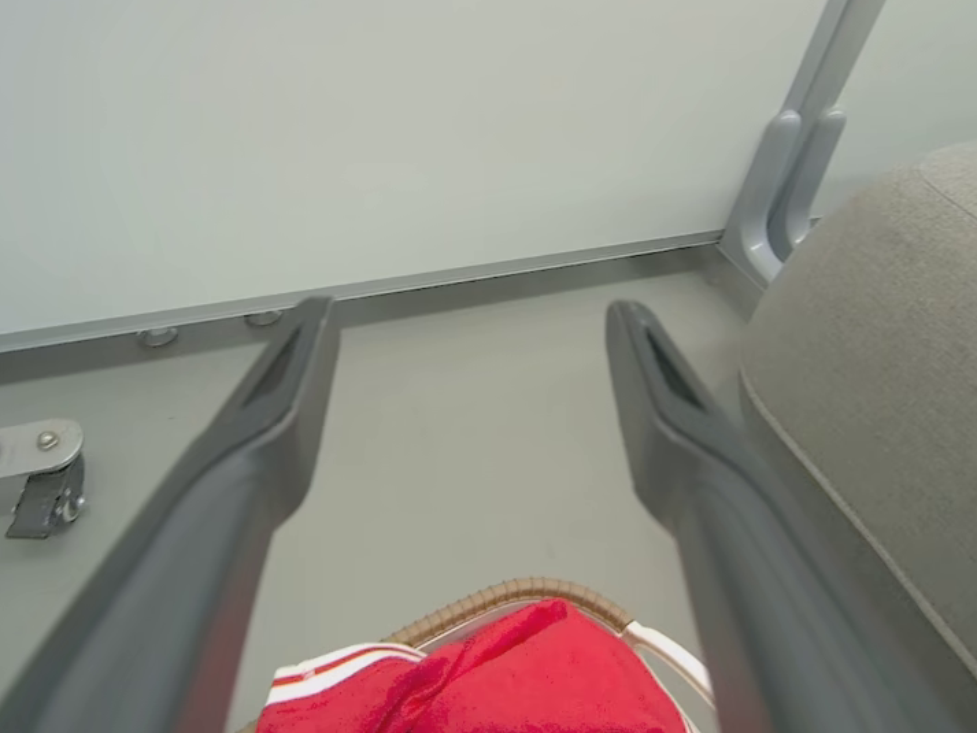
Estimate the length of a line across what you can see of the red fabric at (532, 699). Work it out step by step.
Real size ~ 17.7 cm
Opposite edges: (292, 699), (669, 699)
Size in the image = 669 - 292 = 377 px
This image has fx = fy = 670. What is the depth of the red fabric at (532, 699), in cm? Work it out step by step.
Depth = focal length * real size / size in the image = 670 * 17.7 / 377 = 31.5 cm
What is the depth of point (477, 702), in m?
0.311
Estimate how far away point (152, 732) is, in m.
0.055
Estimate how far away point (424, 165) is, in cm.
60.5
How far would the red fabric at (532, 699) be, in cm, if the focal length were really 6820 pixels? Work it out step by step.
Depth = focal length * real size / size in the image = 6820 * 17.7 / 377 = 320.2 cm
